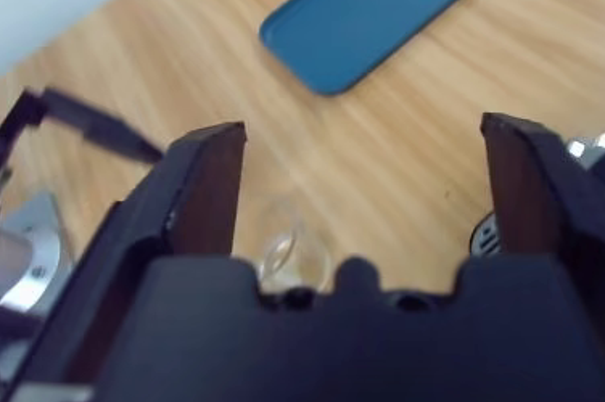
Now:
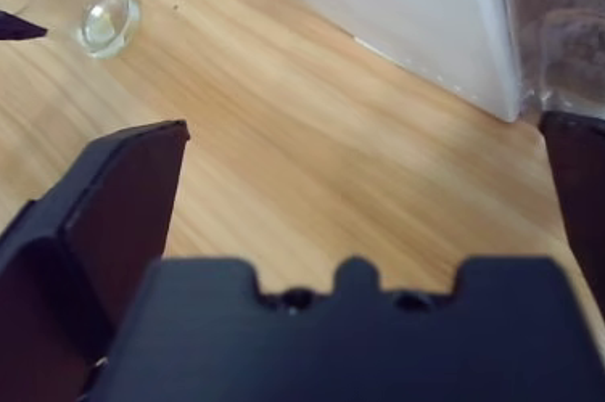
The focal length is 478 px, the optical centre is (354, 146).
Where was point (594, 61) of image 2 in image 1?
out of view
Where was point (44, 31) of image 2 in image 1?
hidden
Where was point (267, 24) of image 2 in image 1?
hidden
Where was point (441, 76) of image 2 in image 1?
out of view
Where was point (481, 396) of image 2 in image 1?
on the gripper
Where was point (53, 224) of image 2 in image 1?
on the gripper
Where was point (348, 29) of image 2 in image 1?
out of view
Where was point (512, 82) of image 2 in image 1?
out of view
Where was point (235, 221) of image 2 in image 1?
out of view
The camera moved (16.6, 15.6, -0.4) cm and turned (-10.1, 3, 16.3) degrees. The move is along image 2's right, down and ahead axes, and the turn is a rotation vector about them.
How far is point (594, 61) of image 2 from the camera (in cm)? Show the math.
In image 1: out of view, so can't triangulate
Estimated depth ≈ 16.9 cm
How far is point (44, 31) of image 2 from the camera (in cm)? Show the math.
In image 1: hidden, so can't triangulate
Estimated depth ≈ 37.3 cm
